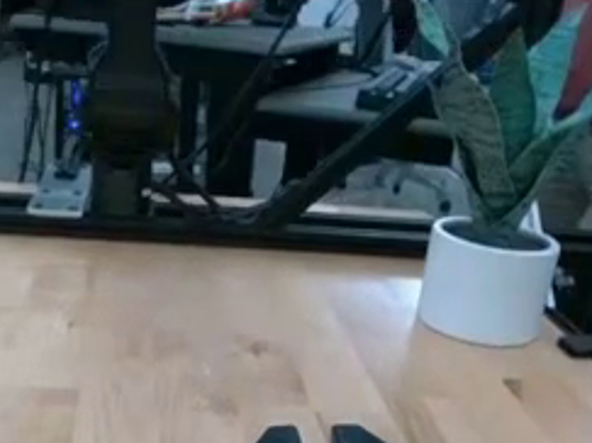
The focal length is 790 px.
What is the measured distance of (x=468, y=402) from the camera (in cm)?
51.5

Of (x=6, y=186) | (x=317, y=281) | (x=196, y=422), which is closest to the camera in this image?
(x=196, y=422)

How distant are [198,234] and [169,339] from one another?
0.721ft

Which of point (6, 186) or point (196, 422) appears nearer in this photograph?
point (196, 422)

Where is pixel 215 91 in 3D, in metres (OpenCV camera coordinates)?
(-0.132, -0.208, 1.301)

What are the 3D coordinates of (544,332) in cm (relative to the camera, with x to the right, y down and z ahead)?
(20.1, 9.1, 65.1)

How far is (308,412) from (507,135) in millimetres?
257

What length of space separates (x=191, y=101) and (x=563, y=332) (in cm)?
80.6

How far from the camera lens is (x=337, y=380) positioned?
0.522 metres

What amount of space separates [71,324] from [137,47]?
0.844 ft

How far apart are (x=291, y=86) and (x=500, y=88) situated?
2.831 feet

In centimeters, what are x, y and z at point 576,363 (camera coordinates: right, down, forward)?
(21.0, 10.8, 60.0)

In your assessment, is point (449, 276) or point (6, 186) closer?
point (449, 276)

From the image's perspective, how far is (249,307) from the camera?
625mm

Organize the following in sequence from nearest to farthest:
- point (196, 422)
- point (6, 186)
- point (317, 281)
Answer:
point (196, 422) → point (317, 281) → point (6, 186)

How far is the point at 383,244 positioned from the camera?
797 millimetres

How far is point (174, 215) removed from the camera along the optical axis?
783 mm

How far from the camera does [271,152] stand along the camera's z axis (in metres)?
1.390

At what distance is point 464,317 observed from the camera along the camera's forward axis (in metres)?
0.614

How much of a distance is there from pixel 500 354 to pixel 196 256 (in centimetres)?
28.4

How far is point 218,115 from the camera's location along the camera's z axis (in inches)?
51.35

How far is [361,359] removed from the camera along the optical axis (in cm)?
56.1
